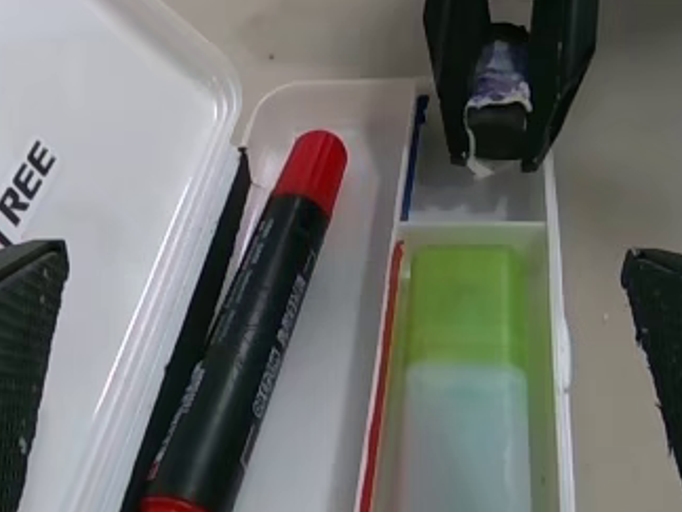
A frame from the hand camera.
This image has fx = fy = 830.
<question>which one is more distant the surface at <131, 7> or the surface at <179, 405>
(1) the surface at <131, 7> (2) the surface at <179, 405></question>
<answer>1</answer>
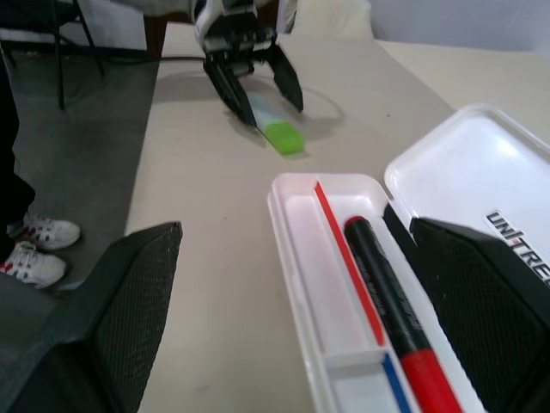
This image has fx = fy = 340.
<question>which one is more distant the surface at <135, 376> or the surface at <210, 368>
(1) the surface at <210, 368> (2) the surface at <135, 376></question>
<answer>1</answer>
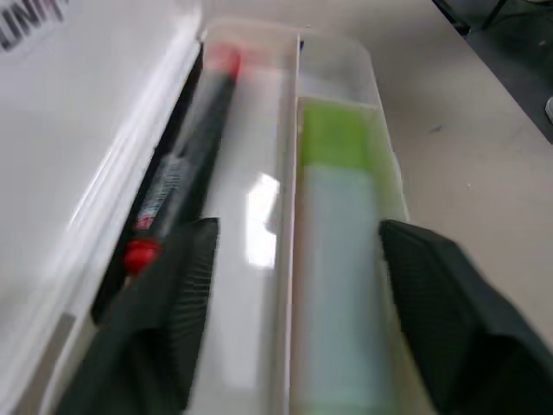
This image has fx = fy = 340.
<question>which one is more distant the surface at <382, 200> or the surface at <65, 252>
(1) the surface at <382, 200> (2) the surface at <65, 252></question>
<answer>1</answer>
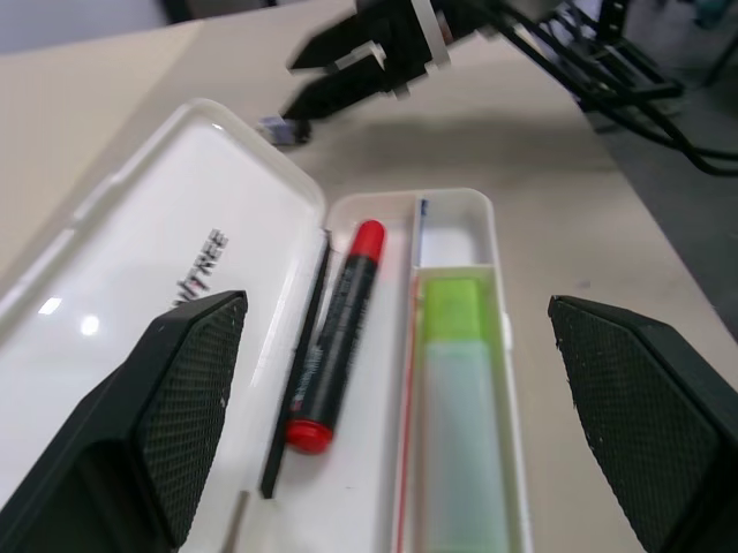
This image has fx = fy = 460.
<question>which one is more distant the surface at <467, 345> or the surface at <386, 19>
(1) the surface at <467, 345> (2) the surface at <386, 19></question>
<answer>2</answer>
